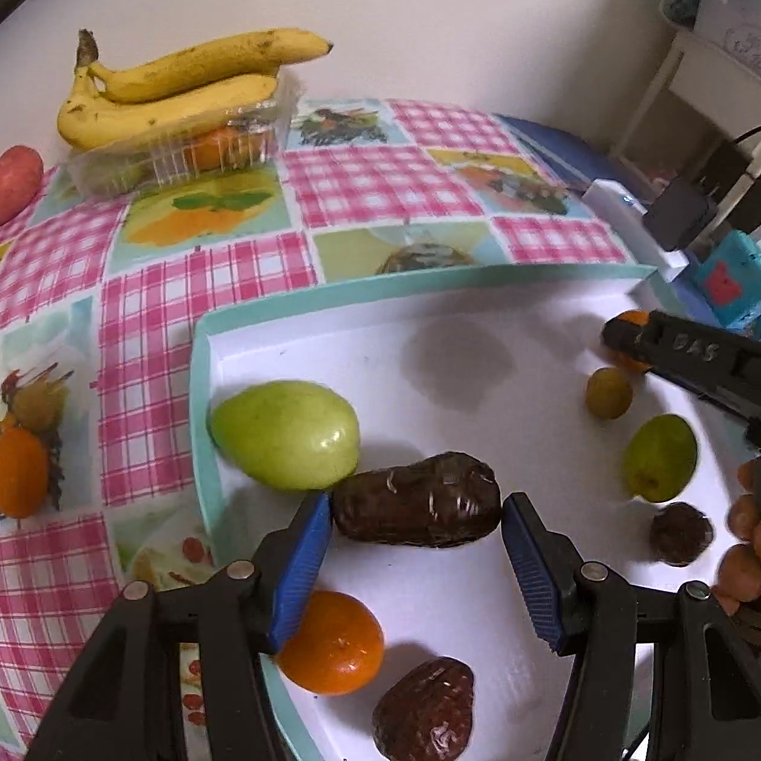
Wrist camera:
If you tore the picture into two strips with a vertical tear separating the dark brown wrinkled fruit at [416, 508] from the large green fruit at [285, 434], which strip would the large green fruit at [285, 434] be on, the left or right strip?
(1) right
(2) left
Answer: 2
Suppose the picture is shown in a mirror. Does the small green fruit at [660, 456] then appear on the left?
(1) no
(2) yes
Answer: 2
